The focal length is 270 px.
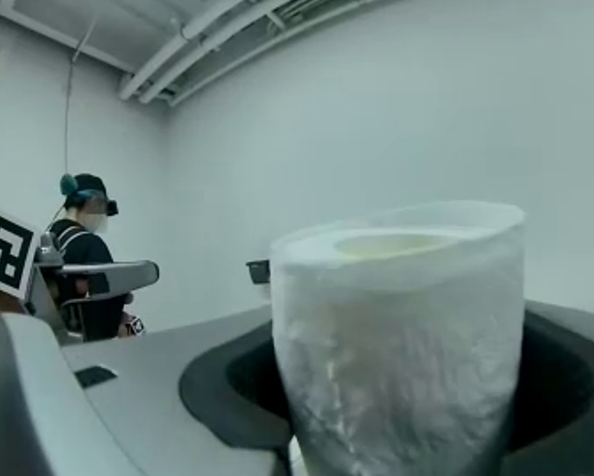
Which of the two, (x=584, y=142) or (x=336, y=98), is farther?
(x=336, y=98)

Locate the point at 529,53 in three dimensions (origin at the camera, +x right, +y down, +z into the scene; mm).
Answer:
(1092, -879, 748)

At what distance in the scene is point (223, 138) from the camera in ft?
6.713

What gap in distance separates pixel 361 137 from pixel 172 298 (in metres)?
2.162

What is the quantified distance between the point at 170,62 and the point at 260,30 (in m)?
0.772

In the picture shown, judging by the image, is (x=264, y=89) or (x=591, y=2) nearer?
(x=591, y=2)

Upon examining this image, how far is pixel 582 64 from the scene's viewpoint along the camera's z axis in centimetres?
58.7

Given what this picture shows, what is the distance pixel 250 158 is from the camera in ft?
6.168

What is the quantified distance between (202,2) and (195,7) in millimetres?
80

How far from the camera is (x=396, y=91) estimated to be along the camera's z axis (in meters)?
1.212

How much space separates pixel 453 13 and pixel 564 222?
4.294 ft

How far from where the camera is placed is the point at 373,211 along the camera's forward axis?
137.0 centimetres

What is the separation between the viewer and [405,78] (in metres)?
1.173

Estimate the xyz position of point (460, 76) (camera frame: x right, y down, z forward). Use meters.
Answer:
(0.782, -0.799, 0.993)

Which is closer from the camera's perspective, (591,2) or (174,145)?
(591,2)

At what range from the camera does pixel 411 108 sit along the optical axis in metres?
1.178

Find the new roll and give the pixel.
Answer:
(398, 390)

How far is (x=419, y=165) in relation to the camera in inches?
46.83
